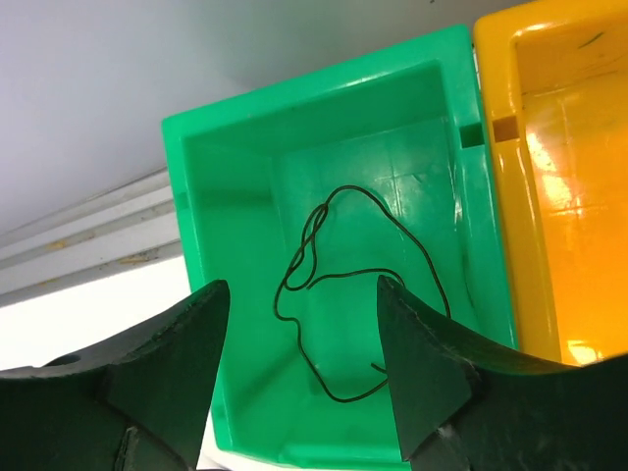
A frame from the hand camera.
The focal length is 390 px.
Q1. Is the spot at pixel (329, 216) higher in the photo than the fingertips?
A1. yes

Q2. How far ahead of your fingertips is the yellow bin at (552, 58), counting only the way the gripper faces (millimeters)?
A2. 52 millimeters

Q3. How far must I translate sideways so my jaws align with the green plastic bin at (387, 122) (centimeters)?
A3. right 4.0 centimeters

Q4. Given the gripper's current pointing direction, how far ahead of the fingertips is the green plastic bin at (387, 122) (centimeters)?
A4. 8.4 centimeters

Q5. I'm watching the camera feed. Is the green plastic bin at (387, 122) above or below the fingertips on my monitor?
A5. above

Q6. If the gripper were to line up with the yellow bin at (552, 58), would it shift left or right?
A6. right

